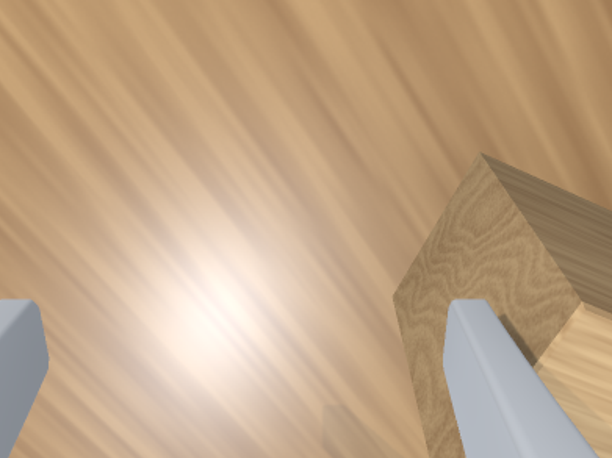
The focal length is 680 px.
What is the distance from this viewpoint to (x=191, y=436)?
0.679ft

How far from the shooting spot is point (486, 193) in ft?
0.504

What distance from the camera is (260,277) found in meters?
0.182

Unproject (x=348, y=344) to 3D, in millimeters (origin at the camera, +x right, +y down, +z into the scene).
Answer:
(12, 33, 192)

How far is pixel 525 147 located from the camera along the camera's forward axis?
16.7 cm

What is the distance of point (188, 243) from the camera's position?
17.7 centimetres

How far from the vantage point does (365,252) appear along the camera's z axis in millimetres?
179

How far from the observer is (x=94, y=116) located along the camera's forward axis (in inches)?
6.37

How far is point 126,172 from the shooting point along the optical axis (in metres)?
0.168

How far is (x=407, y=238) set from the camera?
177 millimetres
